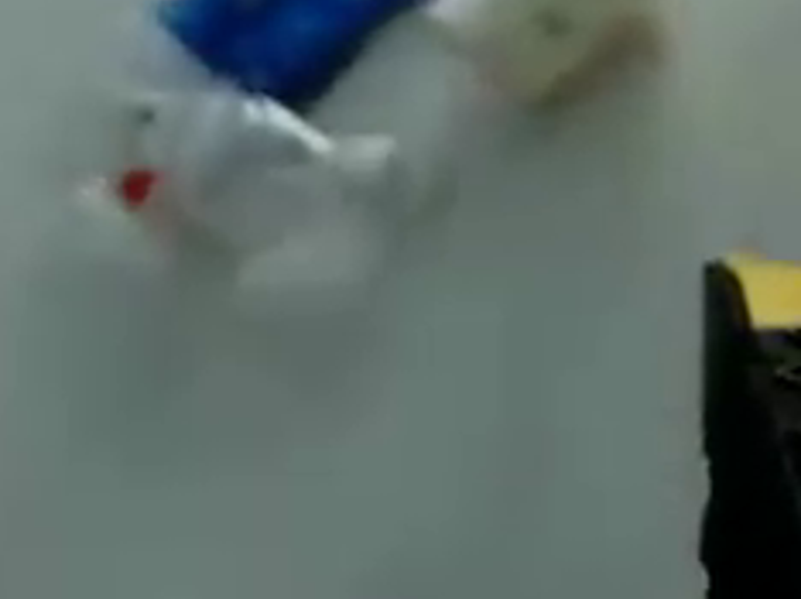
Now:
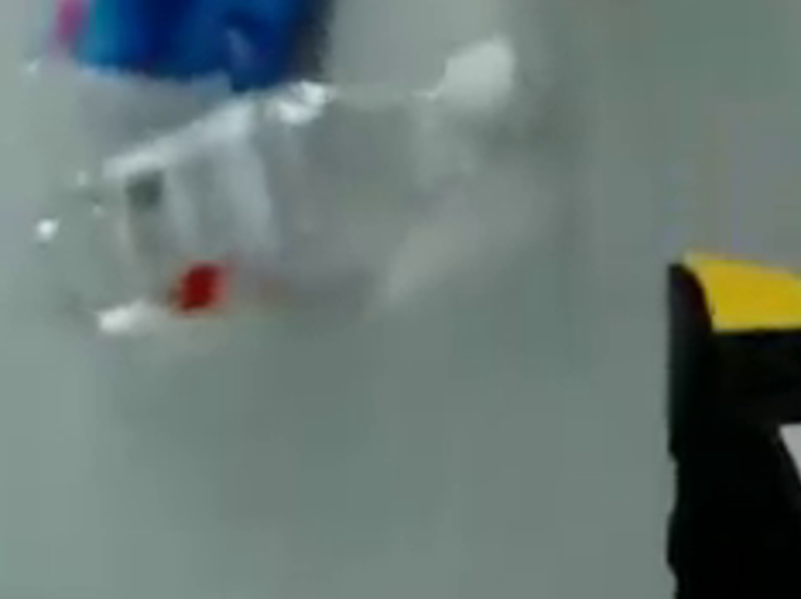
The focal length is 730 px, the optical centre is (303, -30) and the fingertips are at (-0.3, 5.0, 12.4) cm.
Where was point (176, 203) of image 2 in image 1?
[157, 130]
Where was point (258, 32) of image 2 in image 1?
[275, 70]
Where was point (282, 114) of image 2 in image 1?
[245, 111]
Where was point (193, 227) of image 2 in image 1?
[159, 150]
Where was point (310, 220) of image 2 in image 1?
[228, 184]
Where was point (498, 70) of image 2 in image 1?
[380, 153]
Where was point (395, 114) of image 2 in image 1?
[314, 151]
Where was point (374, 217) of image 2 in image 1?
[268, 204]
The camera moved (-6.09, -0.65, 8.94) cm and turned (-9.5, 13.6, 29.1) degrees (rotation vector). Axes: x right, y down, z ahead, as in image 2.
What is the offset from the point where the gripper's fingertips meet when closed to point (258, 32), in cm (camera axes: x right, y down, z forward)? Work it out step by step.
In image 1: (275, 70)
Lens distortion: small
Without the rotation = (275, 70) rotated by (9.5, -13.6, -29.1) degrees = (129, -1)
Shift in x = 129 − 258 = -129 px
Pixels from centre = 129 − 303 = -174 px
Depth = (focal length × move right − pixels from centre × move ahead) ÷ shift = (730 × (-6.09) − (-174) × 8.94) ÷ (-129) = (-4445.7 − (-1555.56)) ÷ (-129) = -2890.14 ÷ (-129) = 22.4 cm
Right of the camera = (x − centre x) × depth ÷ focal length = (258 − 303) × 22.4 ÷ 730 = -1.4 cm
Down from the camera = (y − centre y) × depth ÷ focal length = (32 − (-30)) × 22.4 ÷ 730 = 1.9 cm
Offset = (right, down, depth) − fingertips = (-1.4, 1.9, 22.4) − (-0.3, 5.0, 12.4) = (-1.1, -3.1, 10.0) cm
Is that point where the fingertips would close? no
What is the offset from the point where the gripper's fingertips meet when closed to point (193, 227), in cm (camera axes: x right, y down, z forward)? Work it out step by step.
In image 1: (159, 150)
Lens distortion: small
Without the rotation = (159, 150) rotated by (9.5, -13.6, -29.1) degrees = (65, 129)
Shift in x = 65 − 193 = -128 px
Pixels from centre = 65 − 303 = -238 px
Depth = (focal length × move right − pixels from centre × move ahead) ÷ shift = (730 × (-6.09) − (-238) × 8.94) ÷ (-128) = (-4445.7 − (-2127.72)) ÷ (-128) = -2317.98 ÷ (-128) = 18.1 cm
Right of the camera ≈ -2.9 cm
Down from the camera ≈ 6.7 cm
Offset = (right, down, depth) − fingertips = (-2.9, 6.7, 18.1) − (-0.3, 5.0, 12.4) = (-2.6, 1.7, 5.7) cm
Is that point where the fingertips would close? no
